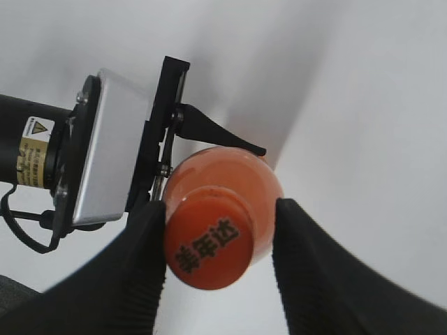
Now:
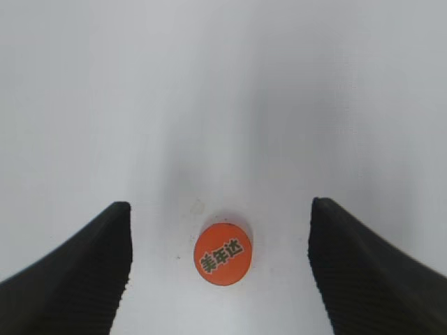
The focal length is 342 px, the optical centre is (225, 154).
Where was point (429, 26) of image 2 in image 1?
out of view
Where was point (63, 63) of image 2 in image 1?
[408, 130]
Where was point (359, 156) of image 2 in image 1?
out of view
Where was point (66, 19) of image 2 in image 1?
[420, 105]
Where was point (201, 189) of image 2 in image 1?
out of view
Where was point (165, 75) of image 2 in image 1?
out of view
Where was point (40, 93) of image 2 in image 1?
[388, 141]
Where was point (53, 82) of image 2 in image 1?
[398, 138]
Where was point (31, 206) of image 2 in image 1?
[359, 200]
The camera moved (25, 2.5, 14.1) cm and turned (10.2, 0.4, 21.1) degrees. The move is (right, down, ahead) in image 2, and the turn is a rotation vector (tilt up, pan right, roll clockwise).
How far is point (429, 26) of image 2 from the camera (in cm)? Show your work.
In image 1: out of view, so can't triangulate
Depth by eye ≈ 17.1 cm
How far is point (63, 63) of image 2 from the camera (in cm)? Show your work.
In image 1: (408, 130)
Lens distortion: small
With the camera's turn undone = (408, 130) rotated by (-10.2, -0.4, -21.1) degrees = (393, 127)
Shift in x = 393 - 63 = 330 px
Pixels from centre = 393 - 225 = 168 px
Depth = (focal length · move right - pixels from centre · move ahead) / shift = (342 · 25 - 168 · 14.1) / 330 = (8550 - 2368.8) / 330 = 6181.2 / 330 = 18.7 cm
